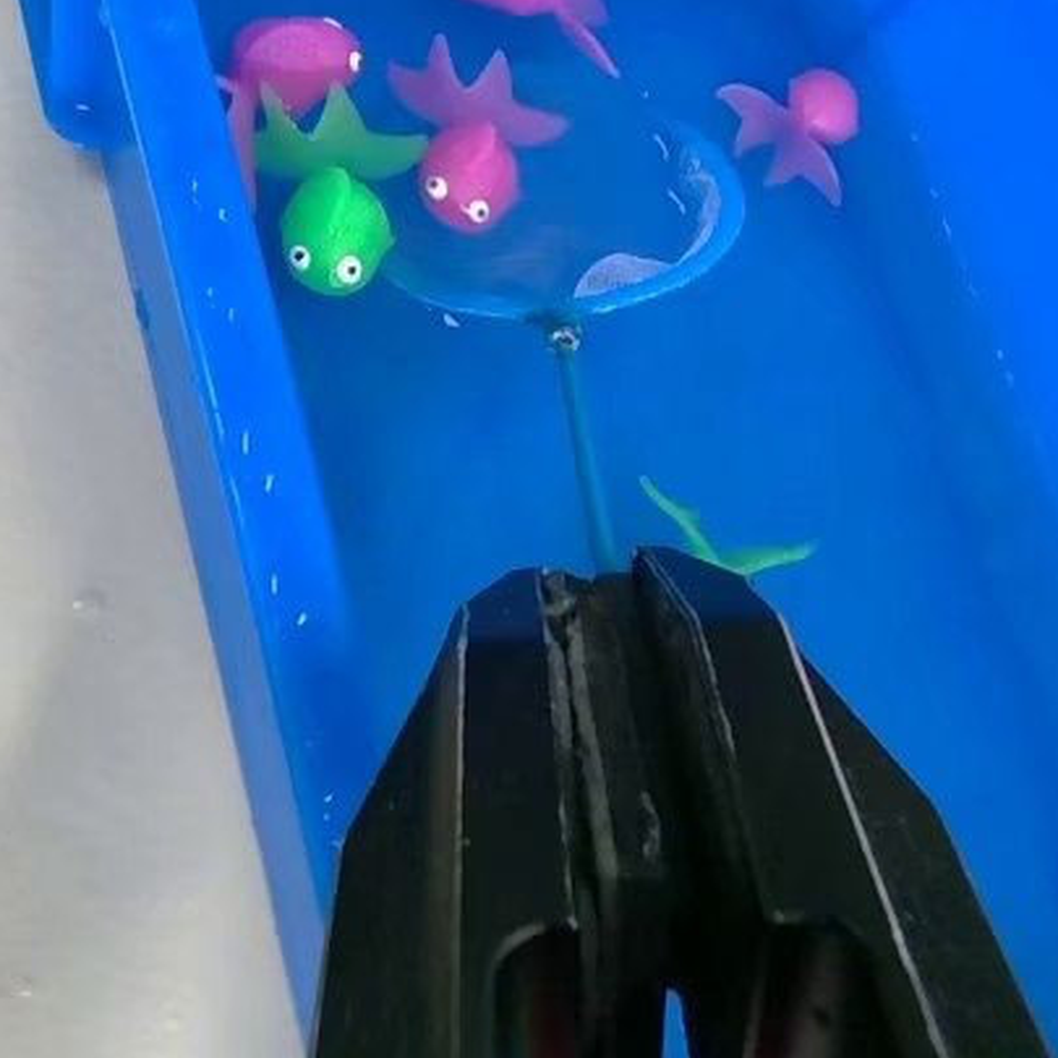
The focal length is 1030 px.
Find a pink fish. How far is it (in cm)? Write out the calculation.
Pixel: (463, 171)
Opposite edges: (468, 121), (468, 231)
Apparent size = 231 - 121 = 110 px
True size ≈ 2.1 cm
Depth = focal length * true size / apparent size = 1030 * 2.1 / 110 = 19.7 cm
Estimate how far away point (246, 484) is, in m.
0.11
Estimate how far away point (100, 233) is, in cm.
18.6
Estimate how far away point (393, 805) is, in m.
0.06
